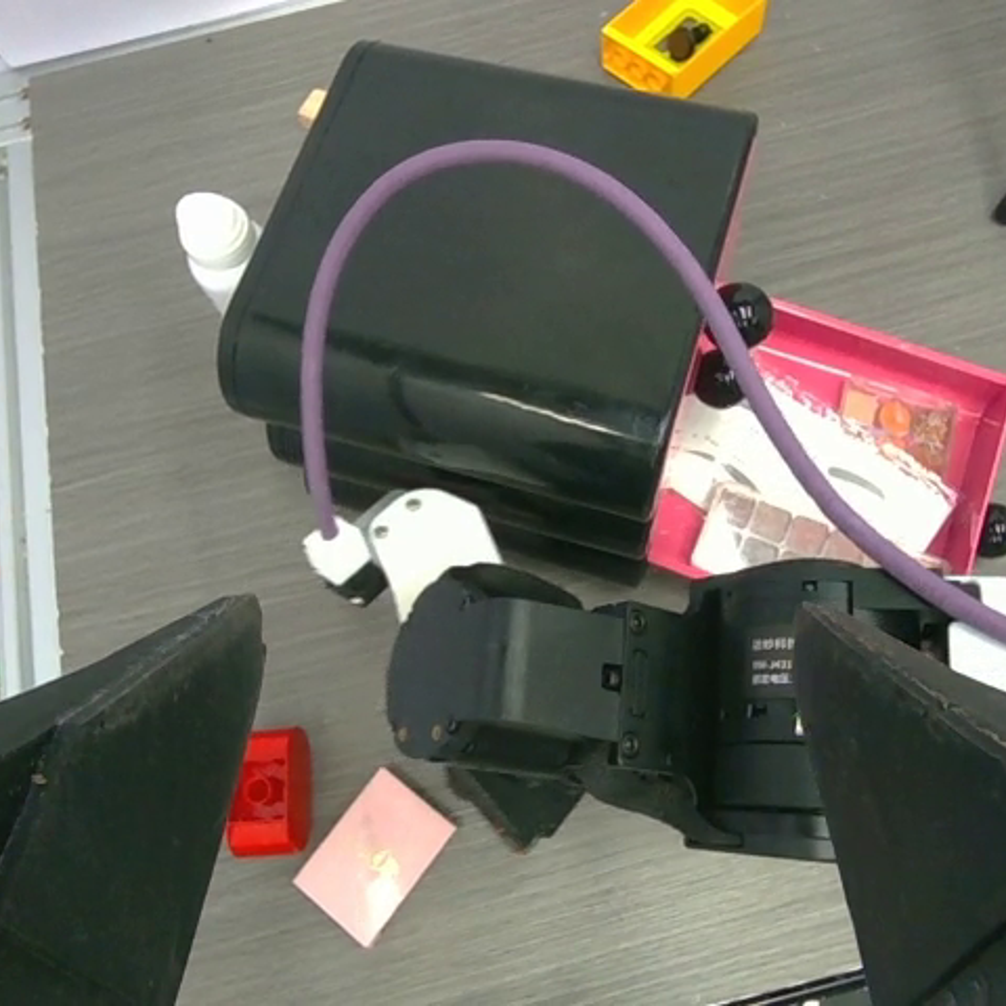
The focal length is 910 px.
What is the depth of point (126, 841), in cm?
10.1
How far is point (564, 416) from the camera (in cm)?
35.2
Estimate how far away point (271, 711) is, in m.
0.504
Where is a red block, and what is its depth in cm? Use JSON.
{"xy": [271, 797], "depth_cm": 45.2}
